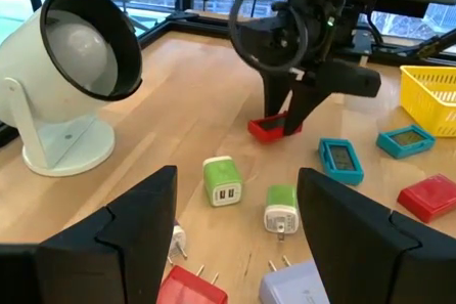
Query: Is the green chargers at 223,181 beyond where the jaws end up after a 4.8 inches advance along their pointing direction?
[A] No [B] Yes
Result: [B] Yes
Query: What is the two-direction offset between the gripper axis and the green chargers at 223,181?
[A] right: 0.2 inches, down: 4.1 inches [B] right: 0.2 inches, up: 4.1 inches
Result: [A] right: 0.2 inches, down: 4.1 inches
